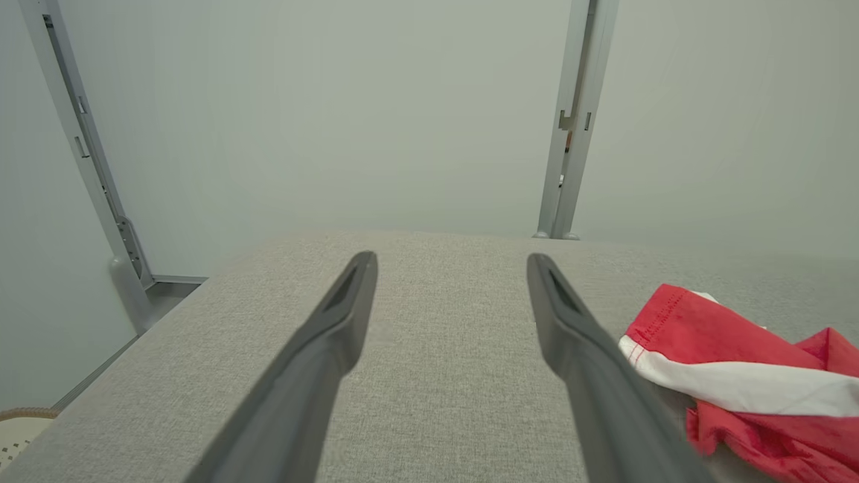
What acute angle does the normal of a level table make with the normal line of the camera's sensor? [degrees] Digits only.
62
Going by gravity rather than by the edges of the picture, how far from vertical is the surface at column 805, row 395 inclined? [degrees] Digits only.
44
